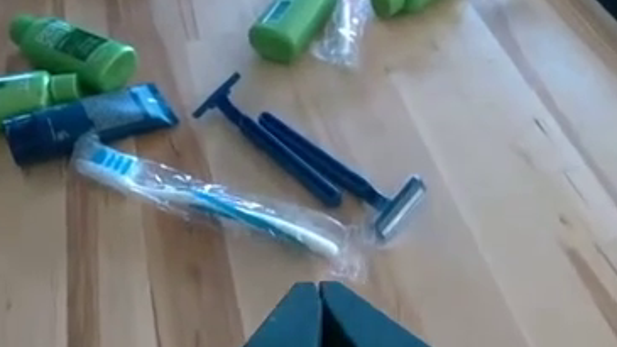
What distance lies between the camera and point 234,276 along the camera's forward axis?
11.32 inches

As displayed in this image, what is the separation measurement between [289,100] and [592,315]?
21.7 centimetres

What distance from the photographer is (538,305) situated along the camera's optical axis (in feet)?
0.923

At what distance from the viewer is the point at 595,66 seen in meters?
0.396

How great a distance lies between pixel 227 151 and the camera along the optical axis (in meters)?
0.342

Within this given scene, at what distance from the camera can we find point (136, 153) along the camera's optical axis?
13.35 inches

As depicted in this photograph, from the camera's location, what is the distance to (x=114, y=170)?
0.314 metres

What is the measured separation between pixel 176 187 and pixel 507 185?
195 millimetres

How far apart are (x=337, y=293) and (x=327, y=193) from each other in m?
0.219

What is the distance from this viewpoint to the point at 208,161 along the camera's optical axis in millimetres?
337

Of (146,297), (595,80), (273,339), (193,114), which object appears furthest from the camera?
(595,80)

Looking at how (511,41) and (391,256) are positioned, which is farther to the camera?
(511,41)

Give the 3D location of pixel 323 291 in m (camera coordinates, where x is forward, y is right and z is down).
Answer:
(0.098, 0.003, 0.021)

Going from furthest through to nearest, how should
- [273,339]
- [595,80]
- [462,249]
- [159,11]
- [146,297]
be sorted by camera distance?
[159,11], [595,80], [462,249], [146,297], [273,339]

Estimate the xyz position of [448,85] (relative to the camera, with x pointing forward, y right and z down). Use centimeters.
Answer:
(38.2, 9.4, -5.9)

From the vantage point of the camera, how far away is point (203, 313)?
0.898ft

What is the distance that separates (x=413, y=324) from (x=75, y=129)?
0.225 meters

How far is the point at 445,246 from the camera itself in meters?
0.302

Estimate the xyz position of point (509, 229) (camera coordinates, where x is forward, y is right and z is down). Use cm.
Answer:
(31.0, 11.1, 3.1)

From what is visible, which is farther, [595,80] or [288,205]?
[595,80]

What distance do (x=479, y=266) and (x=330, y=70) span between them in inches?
6.78

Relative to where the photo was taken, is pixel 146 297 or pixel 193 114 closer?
pixel 146 297

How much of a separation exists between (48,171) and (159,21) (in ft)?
0.514
